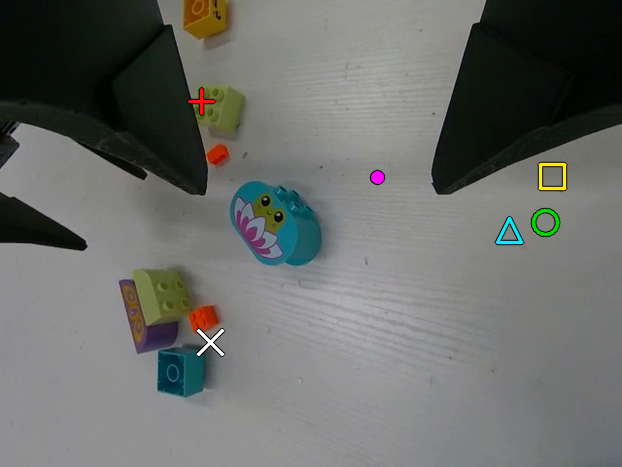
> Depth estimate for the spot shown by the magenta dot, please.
24.6 cm
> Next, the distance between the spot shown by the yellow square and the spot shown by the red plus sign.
25.1 cm
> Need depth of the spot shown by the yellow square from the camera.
19.8 cm
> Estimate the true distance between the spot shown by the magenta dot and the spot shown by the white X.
18.4 cm
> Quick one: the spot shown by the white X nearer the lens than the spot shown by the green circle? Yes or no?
no
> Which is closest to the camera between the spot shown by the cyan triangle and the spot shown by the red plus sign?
the spot shown by the cyan triangle
